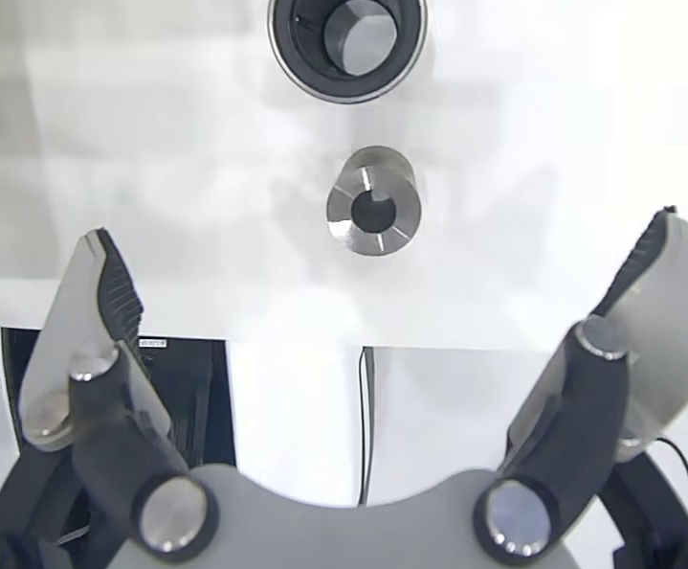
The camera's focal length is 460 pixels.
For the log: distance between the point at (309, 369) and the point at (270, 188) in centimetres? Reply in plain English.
Around 36.2 cm, point to point.
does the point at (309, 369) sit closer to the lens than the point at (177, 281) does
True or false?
False.
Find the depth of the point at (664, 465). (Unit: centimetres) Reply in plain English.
95.8 cm.
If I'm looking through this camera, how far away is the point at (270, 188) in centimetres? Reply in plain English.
Roughly 23.2 cm.
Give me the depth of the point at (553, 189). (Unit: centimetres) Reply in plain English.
Estimated at 21.4 cm.
